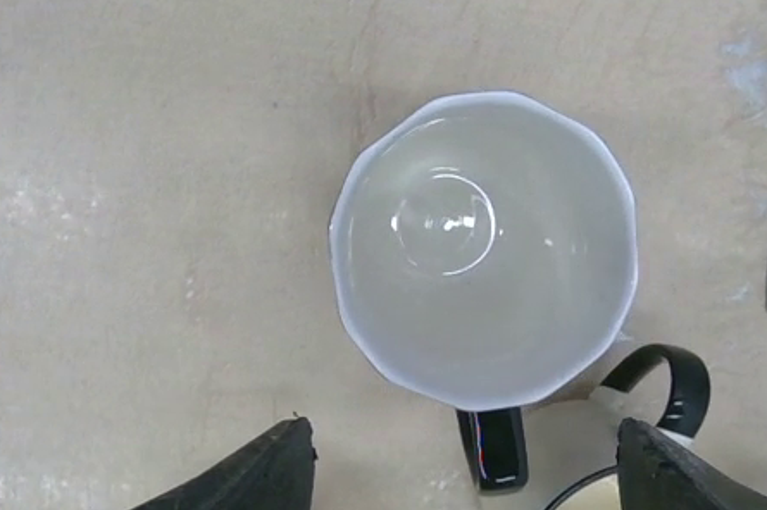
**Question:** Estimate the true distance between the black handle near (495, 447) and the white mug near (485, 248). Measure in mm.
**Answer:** 112 millimeters.

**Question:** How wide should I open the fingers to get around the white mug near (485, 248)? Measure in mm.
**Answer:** 82 millimeters.

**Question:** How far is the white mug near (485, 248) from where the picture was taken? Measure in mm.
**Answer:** 308 millimeters.

